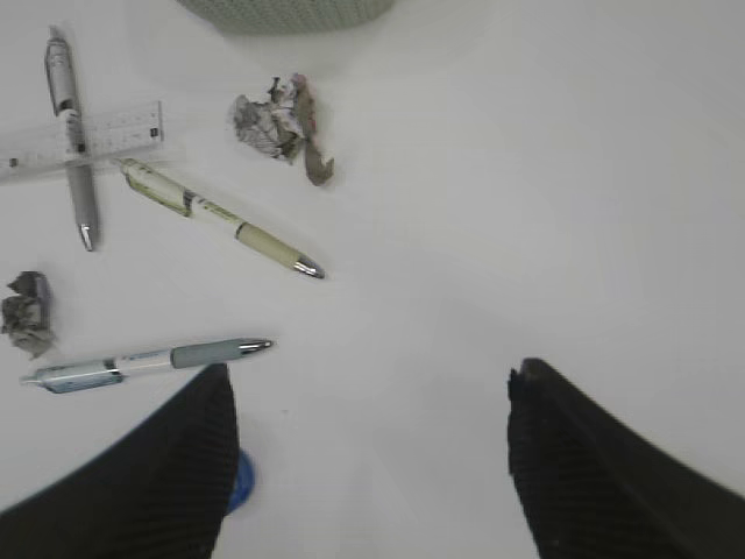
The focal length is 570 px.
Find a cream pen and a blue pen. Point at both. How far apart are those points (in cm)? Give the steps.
Cream pen: at (222, 217), depth ~ 32.5 cm
Blue pen: at (146, 360), depth ~ 31.9 cm
Offset across the image ~ 9.0 cm
Depth offset = 32.5 - 31.9 = 0.6 cm
Distance = sqrt(offset across the image**2 + depth offset**2) = sqrt(9.0**2 + 0.6**2) = 9.0 cm
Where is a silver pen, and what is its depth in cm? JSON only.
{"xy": [76, 140], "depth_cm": 34.3}
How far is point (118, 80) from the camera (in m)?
0.359
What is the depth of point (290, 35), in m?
0.346
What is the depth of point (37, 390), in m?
0.337
